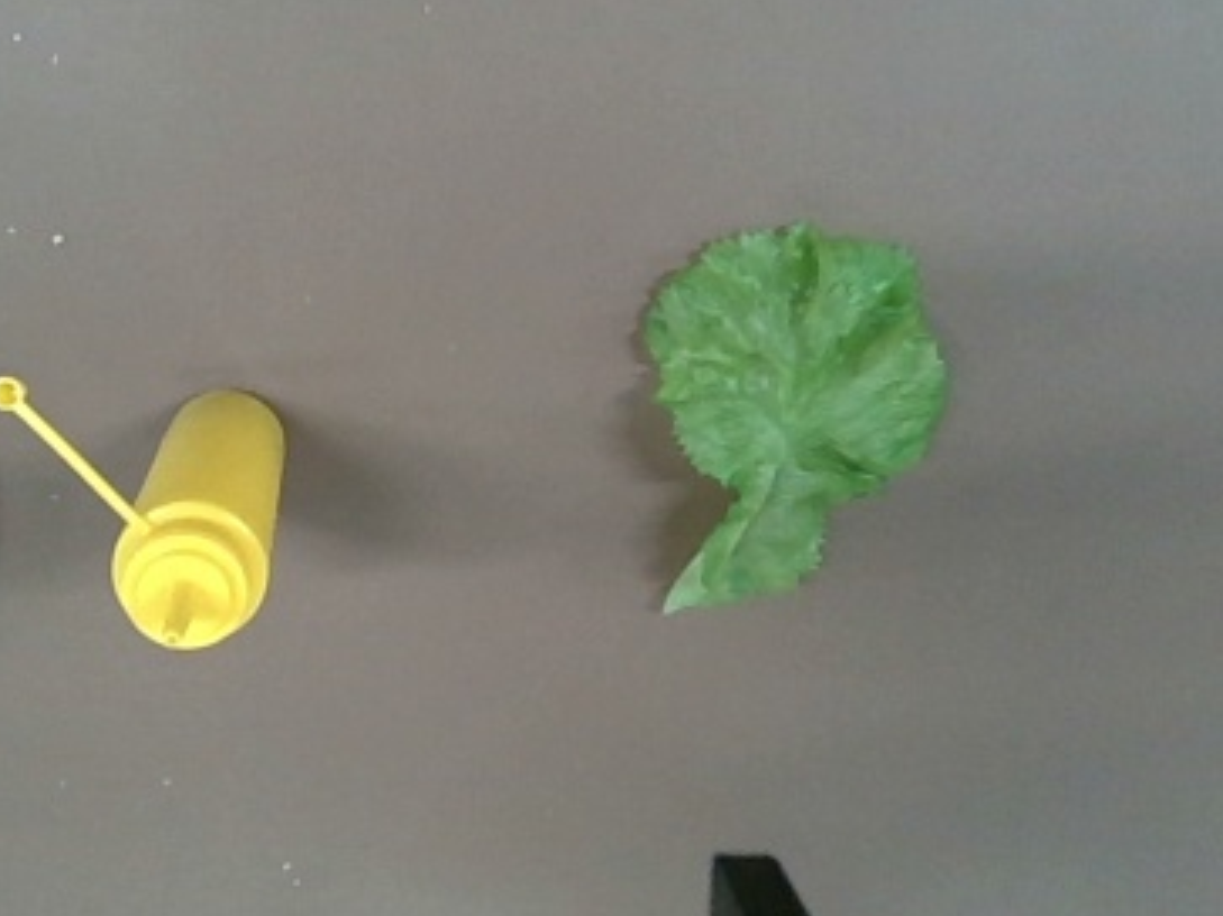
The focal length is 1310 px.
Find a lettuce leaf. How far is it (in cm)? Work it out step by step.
Position in the image: (796, 402)
Edge pixels: (783, 227), (813, 569)
Size in the image = √((813 - 783)² + (569 - 227)²) = 343 px
Real size ≈ 14.3 cm
Depth = focal length × real size / size in the image = 1310 × 14.3 / 343 = 54.6 cm
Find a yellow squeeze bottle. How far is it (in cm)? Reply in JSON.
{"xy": [200, 523], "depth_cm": 39.4}
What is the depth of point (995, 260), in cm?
51.6
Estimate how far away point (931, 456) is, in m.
0.538
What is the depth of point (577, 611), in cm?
55.6
